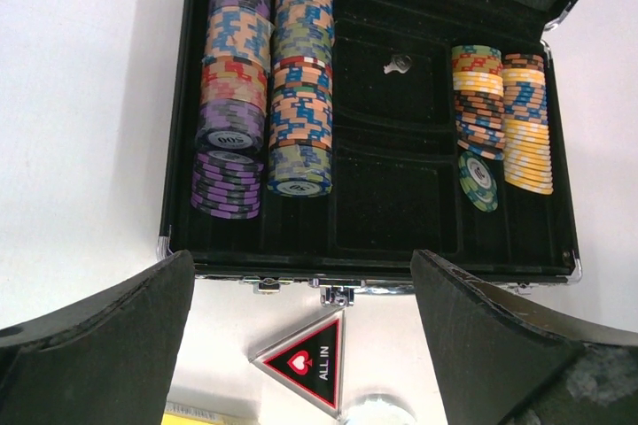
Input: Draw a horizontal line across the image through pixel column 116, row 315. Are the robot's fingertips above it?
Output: yes
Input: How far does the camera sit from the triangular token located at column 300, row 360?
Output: 241 mm
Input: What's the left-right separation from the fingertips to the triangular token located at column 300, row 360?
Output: left: 2 mm
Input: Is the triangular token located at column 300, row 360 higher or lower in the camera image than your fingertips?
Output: lower
